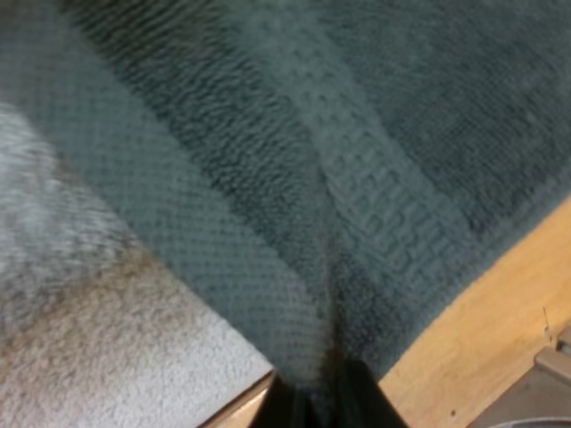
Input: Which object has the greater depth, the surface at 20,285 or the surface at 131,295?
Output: the surface at 20,285
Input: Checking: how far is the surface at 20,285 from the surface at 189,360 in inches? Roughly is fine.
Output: 2 inches
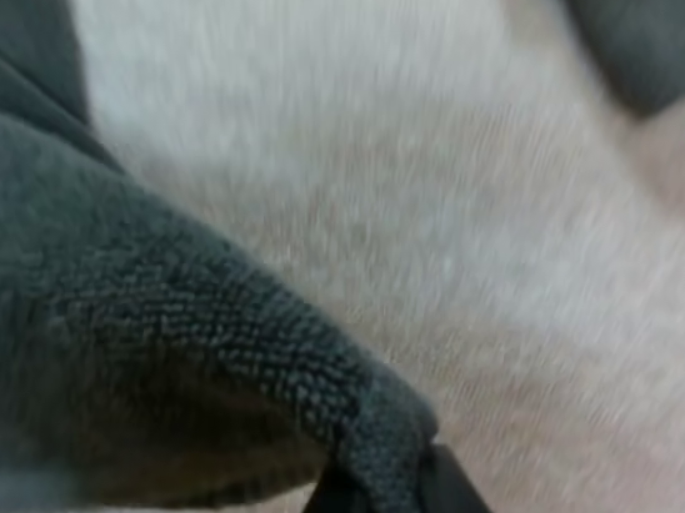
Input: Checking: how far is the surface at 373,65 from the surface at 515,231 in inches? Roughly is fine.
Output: 4 inches
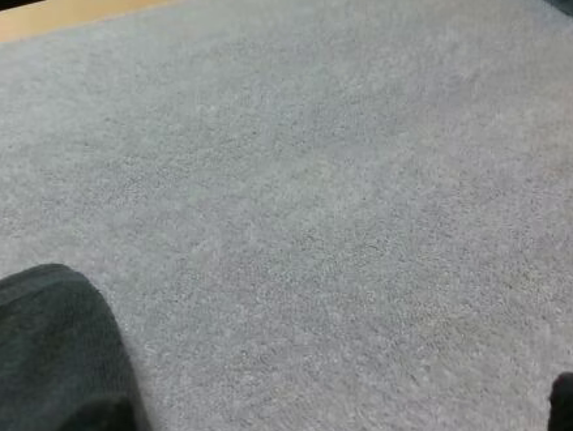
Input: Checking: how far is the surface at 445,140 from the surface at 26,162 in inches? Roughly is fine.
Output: 11 inches
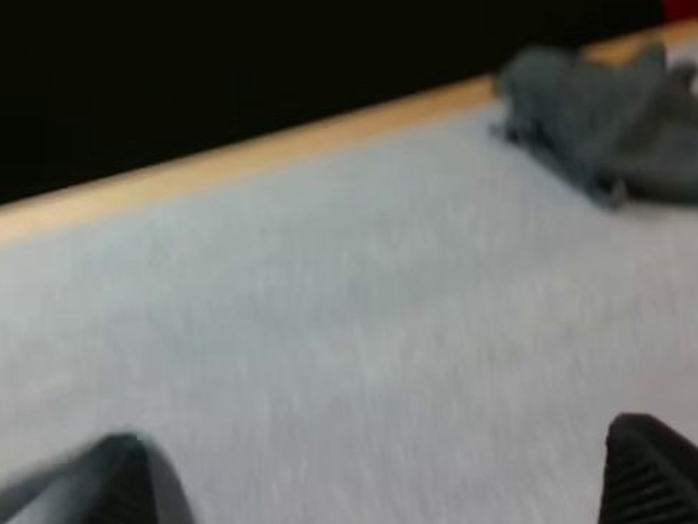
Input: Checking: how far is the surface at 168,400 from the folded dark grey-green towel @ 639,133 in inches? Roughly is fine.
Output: 17 inches
